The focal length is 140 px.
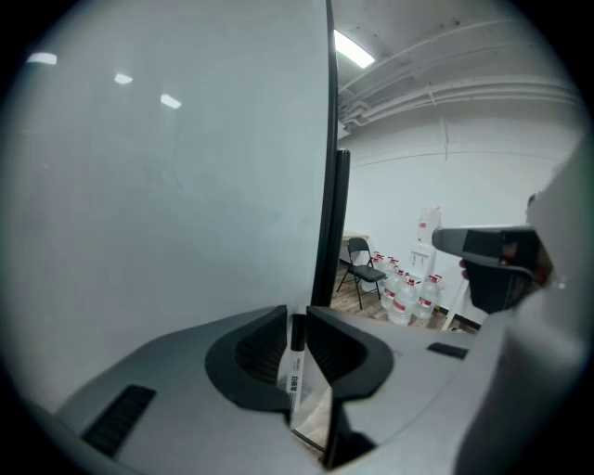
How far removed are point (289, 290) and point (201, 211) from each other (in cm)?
10.0

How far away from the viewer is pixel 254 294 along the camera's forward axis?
9.6 centimetres

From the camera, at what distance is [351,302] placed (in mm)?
1706

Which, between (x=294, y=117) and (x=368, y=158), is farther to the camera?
(x=368, y=158)

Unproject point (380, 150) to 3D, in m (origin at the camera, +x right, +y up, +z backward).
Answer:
(1.611, 1.664, -2.174)

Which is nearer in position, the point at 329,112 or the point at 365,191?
the point at 329,112

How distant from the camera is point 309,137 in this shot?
0.368 ft

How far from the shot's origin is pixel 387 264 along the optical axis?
189.8 centimetres

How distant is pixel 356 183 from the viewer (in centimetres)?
276.2

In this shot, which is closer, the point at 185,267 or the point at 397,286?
the point at 185,267

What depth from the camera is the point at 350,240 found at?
1816mm

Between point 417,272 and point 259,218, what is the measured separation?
2226 millimetres

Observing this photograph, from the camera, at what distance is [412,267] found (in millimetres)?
1565

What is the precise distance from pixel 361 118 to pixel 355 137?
797 mm

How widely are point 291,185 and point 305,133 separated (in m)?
0.053

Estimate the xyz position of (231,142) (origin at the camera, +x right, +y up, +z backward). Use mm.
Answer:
(-35, 52, -64)

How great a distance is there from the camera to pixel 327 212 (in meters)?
0.155
